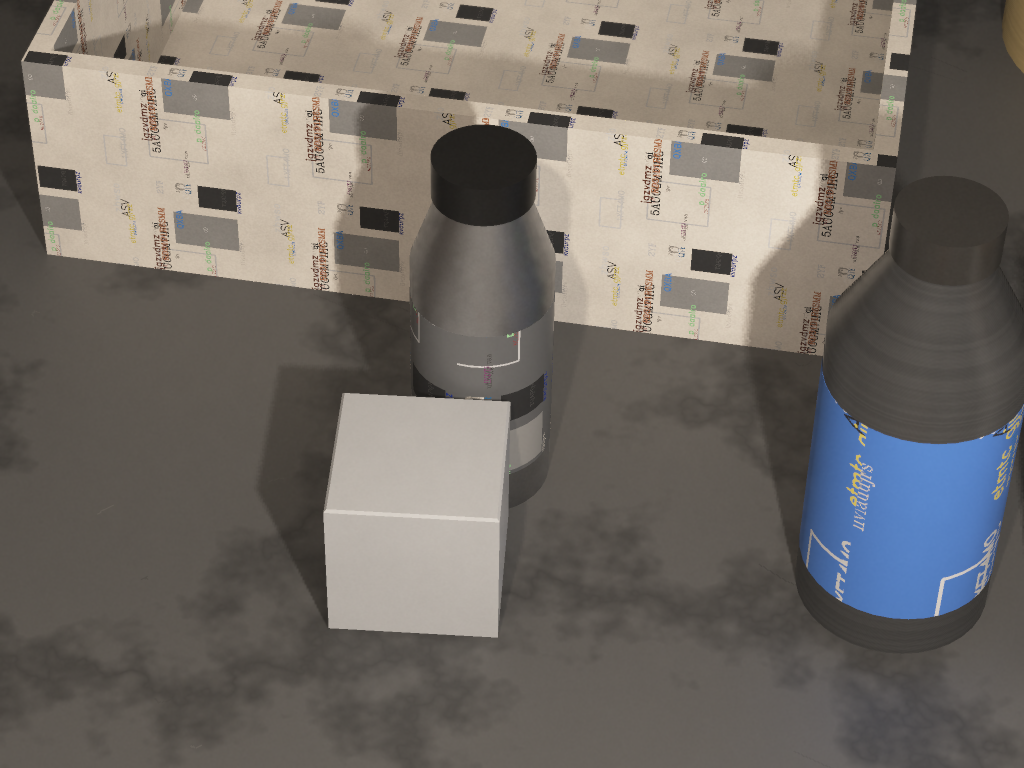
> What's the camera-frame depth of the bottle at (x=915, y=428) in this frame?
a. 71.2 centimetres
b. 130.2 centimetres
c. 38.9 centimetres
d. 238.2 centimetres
a
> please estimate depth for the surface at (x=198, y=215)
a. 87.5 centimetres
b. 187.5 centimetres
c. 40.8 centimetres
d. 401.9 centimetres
a
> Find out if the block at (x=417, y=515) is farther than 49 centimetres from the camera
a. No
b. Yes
b
